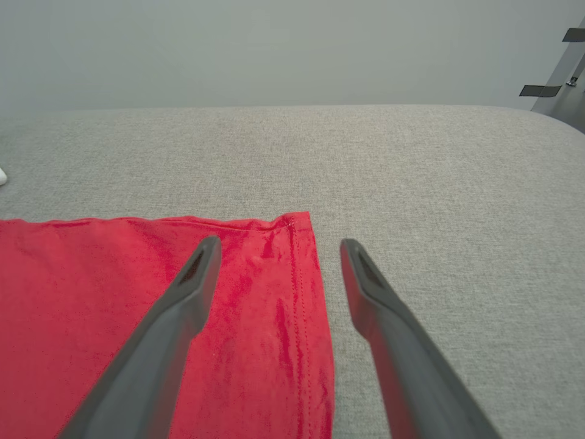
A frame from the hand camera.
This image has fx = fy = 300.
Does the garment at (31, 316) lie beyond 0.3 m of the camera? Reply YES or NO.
NO
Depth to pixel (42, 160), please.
26.3 cm
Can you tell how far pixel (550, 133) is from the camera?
32.2 cm
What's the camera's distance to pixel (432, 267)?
19.3 cm
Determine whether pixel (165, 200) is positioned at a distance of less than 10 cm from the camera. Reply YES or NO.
NO
